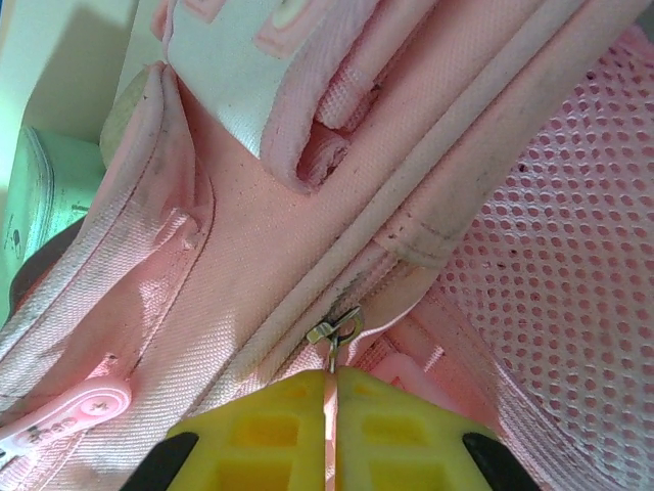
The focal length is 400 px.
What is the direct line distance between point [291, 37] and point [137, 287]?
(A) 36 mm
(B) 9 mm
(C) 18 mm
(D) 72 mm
D
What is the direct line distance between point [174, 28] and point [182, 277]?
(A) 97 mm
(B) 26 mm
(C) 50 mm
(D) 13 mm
A
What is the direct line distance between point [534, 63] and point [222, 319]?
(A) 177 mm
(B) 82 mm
B
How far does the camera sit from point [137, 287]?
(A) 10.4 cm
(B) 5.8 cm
A
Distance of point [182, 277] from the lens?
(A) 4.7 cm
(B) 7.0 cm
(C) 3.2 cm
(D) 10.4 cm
D
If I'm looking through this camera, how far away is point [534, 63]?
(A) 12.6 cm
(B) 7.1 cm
B
